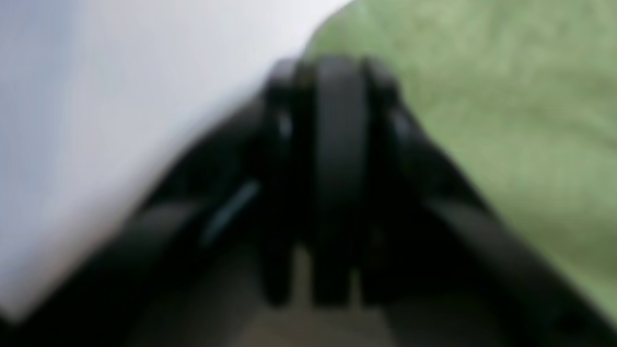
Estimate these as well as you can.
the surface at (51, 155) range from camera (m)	0.15
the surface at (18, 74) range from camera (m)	0.15
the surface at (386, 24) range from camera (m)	0.18
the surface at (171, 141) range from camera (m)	0.16
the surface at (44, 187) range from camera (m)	0.15
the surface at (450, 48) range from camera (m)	0.18
